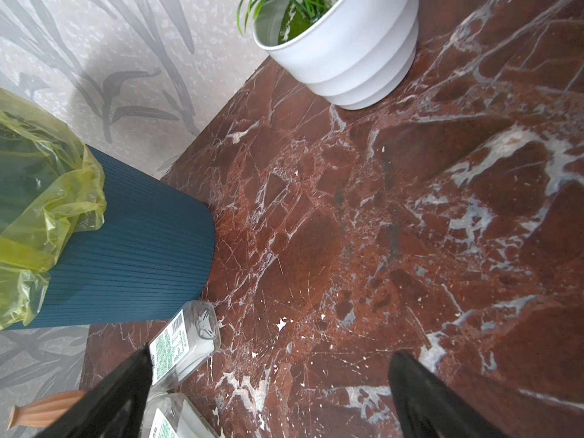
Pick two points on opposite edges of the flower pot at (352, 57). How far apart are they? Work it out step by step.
Real span ≈ 13.1 cm
Opposite edges: (269, 54), (414, 54)
Span in pixels = 414 − 269 = 145 px
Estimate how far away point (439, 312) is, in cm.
17.5
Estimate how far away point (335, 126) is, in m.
0.283
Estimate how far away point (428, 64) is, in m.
0.226
